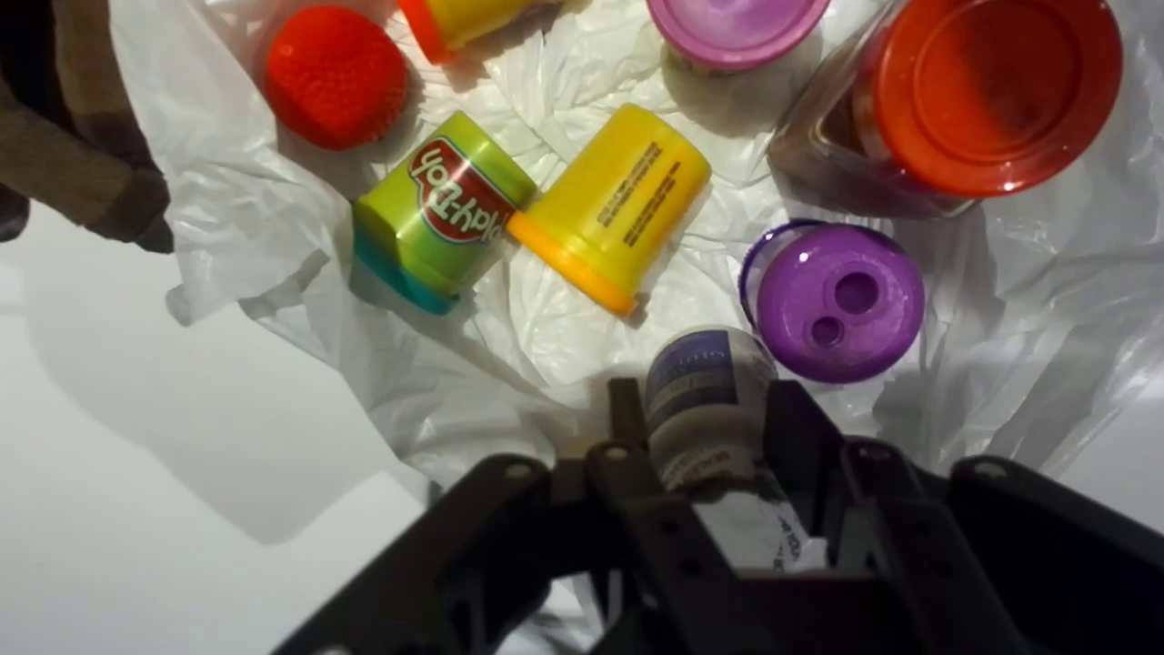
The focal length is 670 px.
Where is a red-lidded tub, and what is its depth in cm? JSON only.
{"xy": [995, 91], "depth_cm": 12.5}
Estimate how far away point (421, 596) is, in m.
0.09
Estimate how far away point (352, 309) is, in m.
0.18
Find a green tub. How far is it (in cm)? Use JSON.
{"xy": [446, 204], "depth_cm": 21.0}
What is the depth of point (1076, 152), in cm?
12.6
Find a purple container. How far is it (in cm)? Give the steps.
Location: (841, 305)
Edges: (821, 381), (840, 225)
Apparent span = √((840 − 821)² + (381 − 225)²) = 157 px
Real span ≈ 4.4 cm
Depth = focal length × real span / apparent span = 670 × 4.4 / 157 = 18.8 cm
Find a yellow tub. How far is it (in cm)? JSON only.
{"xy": [627, 196], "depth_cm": 20.3}
